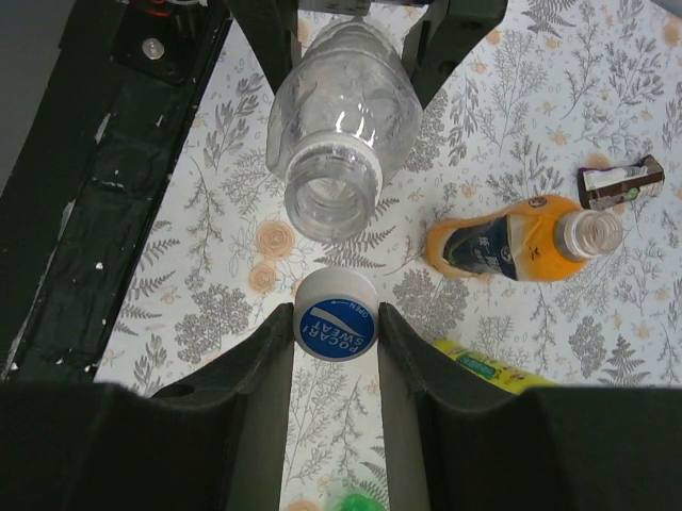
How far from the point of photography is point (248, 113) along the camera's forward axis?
1.378ft

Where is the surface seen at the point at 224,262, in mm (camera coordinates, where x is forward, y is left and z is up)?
(412, 115, -2)

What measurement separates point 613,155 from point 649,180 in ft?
0.167

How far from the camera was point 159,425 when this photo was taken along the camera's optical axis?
35mm

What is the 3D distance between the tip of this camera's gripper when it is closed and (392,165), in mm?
59

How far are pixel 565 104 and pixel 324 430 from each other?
477 mm

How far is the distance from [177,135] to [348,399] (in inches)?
12.56

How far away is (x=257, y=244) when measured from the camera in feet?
1.378

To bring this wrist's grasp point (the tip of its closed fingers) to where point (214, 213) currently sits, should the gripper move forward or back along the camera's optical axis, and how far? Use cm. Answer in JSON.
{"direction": "forward", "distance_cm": 26.2}

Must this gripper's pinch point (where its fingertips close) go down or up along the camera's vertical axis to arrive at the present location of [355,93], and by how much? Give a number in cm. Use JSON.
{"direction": "up", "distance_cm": 7.7}

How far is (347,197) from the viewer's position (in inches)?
5.18

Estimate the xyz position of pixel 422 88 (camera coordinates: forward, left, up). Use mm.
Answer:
(205, -40, 84)

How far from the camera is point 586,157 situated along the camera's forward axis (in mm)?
516

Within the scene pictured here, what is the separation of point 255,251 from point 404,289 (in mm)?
164

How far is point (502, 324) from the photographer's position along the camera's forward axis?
0.484 m

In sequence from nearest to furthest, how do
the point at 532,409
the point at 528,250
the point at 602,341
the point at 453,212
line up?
the point at 532,409 < the point at 528,250 < the point at 453,212 < the point at 602,341

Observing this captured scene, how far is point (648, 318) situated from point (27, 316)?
0.699m

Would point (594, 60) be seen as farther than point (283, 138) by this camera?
Yes

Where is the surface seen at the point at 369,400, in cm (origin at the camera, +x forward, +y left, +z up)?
(44.6, -3.0, -15.0)

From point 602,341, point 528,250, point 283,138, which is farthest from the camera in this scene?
point 602,341

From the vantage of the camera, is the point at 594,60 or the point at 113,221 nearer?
the point at 113,221

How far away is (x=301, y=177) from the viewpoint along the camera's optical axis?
126 millimetres

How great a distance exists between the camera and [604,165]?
0.522 metres

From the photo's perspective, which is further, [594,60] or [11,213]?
[594,60]

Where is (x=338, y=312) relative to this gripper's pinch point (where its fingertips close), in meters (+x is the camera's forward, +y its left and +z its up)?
(-0.017, 0.000, 0.003)

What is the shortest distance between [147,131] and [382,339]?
382 millimetres

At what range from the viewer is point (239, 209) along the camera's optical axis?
41.7 centimetres
